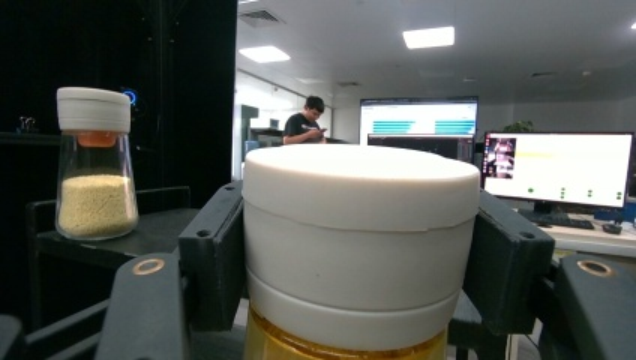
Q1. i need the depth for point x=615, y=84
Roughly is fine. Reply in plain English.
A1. Seen from the camera, point x=615, y=84 lies at a depth of 372 centimeters.

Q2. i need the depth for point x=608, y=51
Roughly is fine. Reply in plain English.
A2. Seen from the camera, point x=608, y=51 lies at a depth of 309 centimeters.

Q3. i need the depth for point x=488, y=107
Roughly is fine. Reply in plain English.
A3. Seen from the camera, point x=488, y=107 lies at a depth of 465 centimeters.

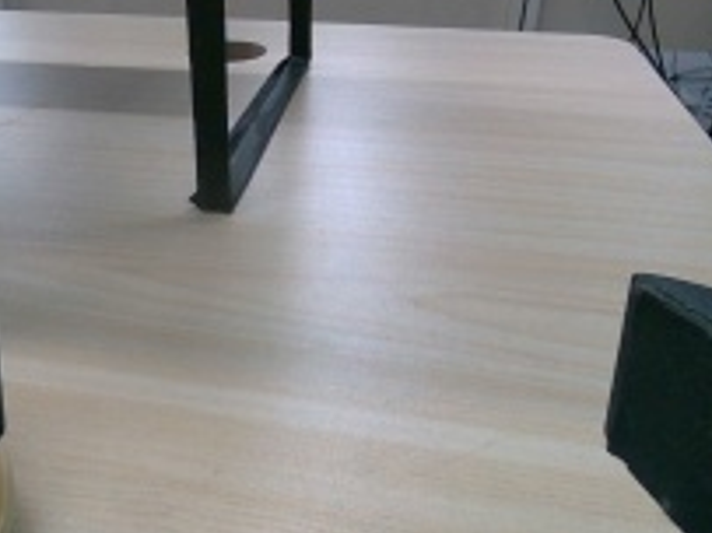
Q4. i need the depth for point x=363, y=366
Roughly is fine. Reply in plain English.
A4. Seen from the camera, point x=363, y=366 lies at a depth of 24 centimeters.

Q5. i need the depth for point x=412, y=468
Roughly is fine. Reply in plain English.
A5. Seen from the camera, point x=412, y=468 lies at a depth of 20 centimeters.

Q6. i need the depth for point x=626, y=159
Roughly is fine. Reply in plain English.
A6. Seen from the camera, point x=626, y=159 lies at a depth of 40 centimeters.

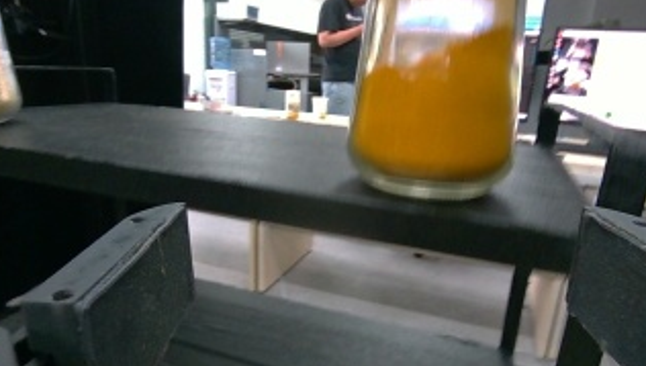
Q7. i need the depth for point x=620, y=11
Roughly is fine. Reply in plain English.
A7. Seen from the camera, point x=620, y=11 lies at a depth of 420 centimeters.

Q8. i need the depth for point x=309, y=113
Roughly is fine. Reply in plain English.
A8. Seen from the camera, point x=309, y=113 lies at a depth of 203 centimeters.

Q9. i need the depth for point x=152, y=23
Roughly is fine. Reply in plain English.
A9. Seen from the camera, point x=152, y=23 lies at a depth of 132 centimeters.

